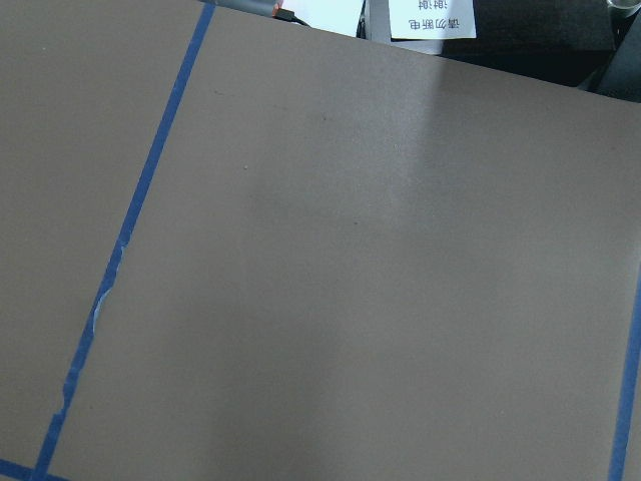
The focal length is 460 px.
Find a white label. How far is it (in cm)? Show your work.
Location: (431, 20)
Endpoints: (390, 20), (474, 20)
Size in pixels = 474 - 390 = 84 px
Real size ~ 7.9 cm
Distance = focal length * real size / size in pixels = 460 * 7.9 / 84 = 43.3 cm
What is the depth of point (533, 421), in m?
0.342
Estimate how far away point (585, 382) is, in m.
0.347
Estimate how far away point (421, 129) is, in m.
0.386
